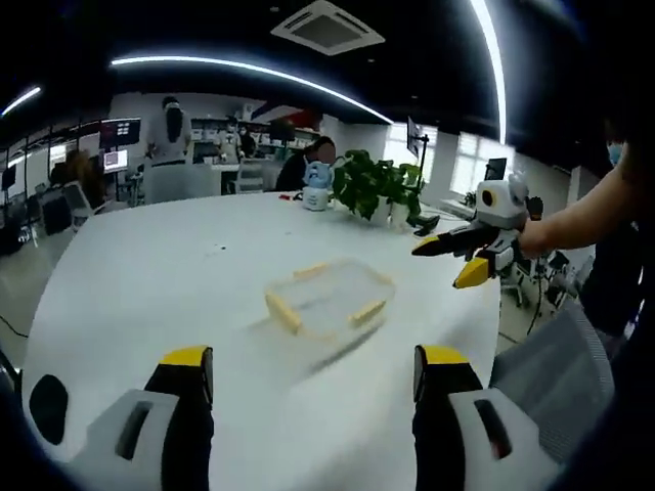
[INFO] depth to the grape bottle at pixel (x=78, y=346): can't see any grape bottle
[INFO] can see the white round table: YES
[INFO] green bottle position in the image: green bottle not visible
